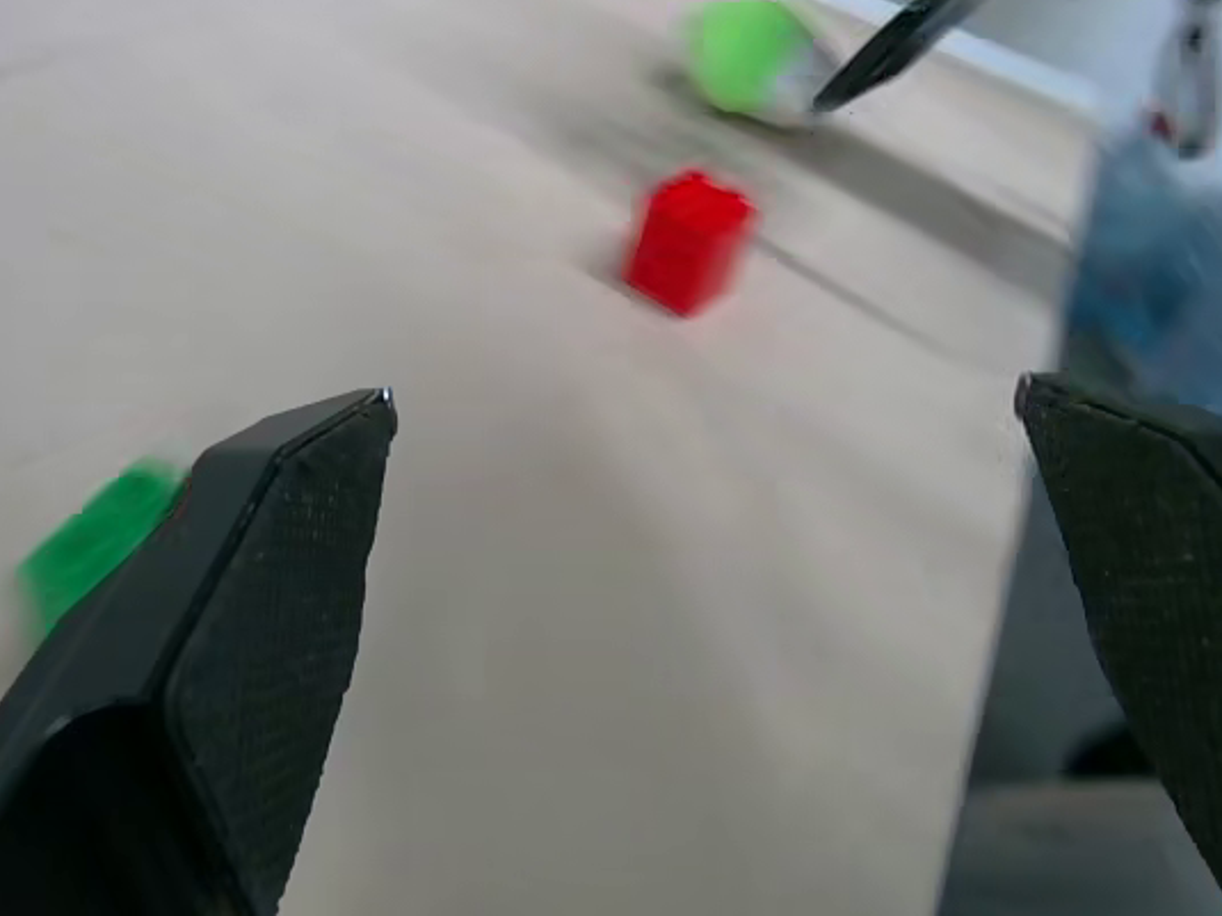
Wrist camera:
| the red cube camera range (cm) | 29.8 |
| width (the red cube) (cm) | 3.5 |
